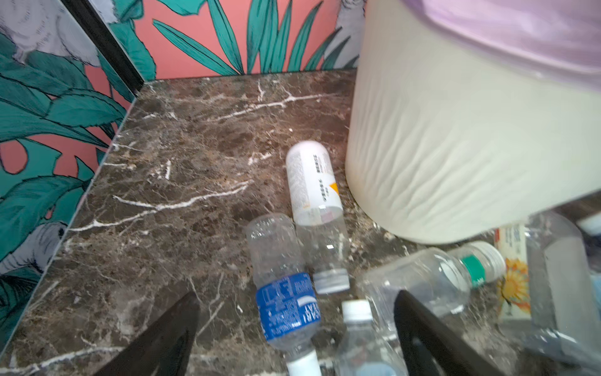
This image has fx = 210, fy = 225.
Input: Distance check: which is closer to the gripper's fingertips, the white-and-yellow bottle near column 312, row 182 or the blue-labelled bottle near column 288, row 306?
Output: The blue-labelled bottle.
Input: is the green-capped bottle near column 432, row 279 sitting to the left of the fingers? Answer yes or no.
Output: No.
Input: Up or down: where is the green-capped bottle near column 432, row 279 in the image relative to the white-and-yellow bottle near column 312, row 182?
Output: Down.
